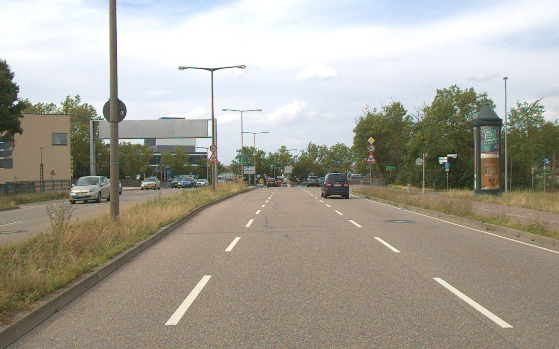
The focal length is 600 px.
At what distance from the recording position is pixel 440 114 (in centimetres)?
6140

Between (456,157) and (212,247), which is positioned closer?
(212,247)

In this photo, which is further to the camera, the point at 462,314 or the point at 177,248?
the point at 177,248

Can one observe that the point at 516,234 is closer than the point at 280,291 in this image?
No

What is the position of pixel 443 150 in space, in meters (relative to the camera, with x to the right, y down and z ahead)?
(17.41, -2.40, 63.03)

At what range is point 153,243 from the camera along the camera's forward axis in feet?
43.5

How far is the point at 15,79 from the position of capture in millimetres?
51667

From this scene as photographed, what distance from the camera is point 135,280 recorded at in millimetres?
8723

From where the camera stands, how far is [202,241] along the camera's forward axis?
13997 mm

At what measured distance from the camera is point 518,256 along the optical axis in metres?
11.6

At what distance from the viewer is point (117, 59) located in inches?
610

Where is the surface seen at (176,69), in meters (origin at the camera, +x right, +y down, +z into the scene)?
(-8.56, -8.35, 50.07)

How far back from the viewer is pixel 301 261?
10757 mm

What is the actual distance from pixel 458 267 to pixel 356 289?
2796 mm

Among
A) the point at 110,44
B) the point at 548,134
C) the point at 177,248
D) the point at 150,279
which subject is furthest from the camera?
the point at 548,134

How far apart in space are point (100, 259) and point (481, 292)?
5.65 meters

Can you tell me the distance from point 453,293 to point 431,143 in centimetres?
6221

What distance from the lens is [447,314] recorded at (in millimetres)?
6678

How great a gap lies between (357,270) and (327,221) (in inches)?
410

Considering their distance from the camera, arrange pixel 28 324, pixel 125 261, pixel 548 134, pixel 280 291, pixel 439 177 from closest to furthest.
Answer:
pixel 28 324 < pixel 280 291 < pixel 125 261 < pixel 548 134 < pixel 439 177

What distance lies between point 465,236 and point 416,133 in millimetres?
55187

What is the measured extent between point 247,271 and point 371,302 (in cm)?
288

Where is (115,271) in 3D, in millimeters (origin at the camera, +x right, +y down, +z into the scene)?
(-2580, 1458, 9499)
